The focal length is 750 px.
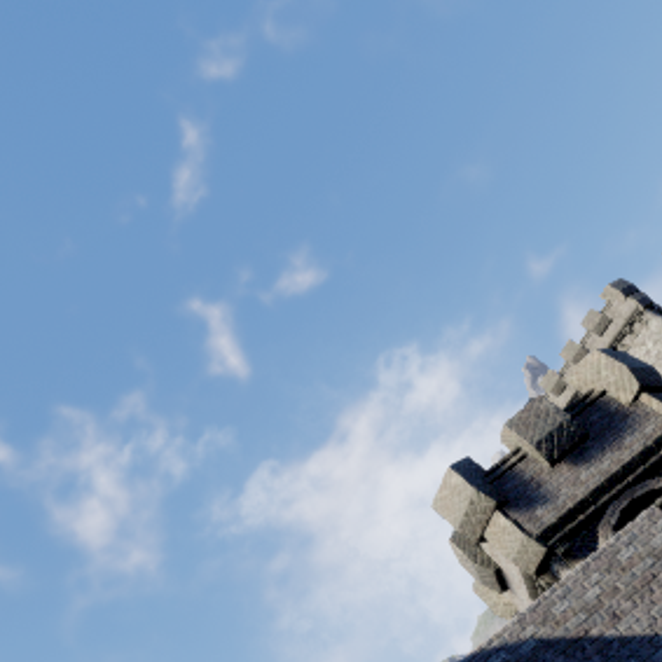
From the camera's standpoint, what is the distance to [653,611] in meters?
12.0

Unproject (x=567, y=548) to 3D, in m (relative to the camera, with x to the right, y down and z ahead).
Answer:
(5.87, 5.50, 18.08)

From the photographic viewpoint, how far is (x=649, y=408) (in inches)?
792

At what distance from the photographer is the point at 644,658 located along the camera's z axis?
37.7 ft

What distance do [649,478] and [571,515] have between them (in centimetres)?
228

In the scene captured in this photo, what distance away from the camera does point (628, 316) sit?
179ft

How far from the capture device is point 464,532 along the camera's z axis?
19746 millimetres

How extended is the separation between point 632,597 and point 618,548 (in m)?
0.99

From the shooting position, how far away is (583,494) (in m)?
18.8

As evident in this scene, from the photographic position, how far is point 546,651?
12.1 metres

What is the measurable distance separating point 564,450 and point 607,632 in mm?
8098

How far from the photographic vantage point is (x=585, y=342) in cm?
5608

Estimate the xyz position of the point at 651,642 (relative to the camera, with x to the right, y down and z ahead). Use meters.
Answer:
(5.26, 5.13, 11.65)

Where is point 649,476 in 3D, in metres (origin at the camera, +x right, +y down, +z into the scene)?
(8.11, 3.85, 19.05)

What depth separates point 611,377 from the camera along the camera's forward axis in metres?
20.9
